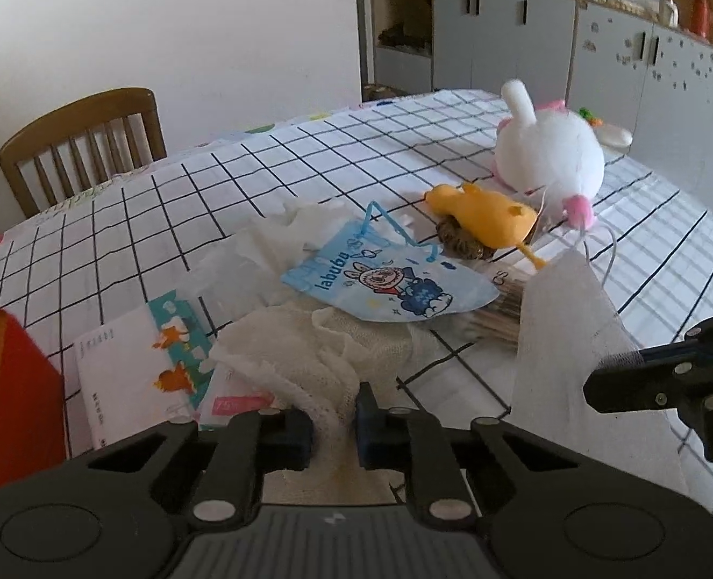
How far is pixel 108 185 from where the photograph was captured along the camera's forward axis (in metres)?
0.411

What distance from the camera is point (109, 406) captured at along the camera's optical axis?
7.01 inches

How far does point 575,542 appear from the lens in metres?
0.046

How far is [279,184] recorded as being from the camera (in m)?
0.378

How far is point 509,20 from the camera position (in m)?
1.747

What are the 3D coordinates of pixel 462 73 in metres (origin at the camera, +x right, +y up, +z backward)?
(0.686, 1.364, -2.237)

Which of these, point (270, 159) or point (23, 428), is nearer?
point (23, 428)

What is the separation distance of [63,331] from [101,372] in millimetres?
94

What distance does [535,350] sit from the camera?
0.538ft

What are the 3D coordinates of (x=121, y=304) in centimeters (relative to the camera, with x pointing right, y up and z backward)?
(-17.6, -1.0, -26.6)

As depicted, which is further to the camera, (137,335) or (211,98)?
(211,98)

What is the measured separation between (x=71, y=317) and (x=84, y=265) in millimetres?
66

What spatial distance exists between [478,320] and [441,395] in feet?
0.166

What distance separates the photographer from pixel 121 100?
2.479 feet

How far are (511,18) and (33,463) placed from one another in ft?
8.103

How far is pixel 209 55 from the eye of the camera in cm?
94.1

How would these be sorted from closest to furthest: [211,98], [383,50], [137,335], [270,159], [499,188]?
1. [137,335]
2. [499,188]
3. [270,159]
4. [211,98]
5. [383,50]

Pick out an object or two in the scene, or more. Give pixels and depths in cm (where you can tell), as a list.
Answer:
- cream gauze cloth (305, 351)
- checked tablecloth (133, 216): 35.2 cm
- blue labubu pouch (386, 281): 22.8 cm
- yellow plush duck (487, 215): 26.8 cm
- wooden chair (78, 142): 80.9 cm
- white plush rabbit (549, 152): 29.9 cm
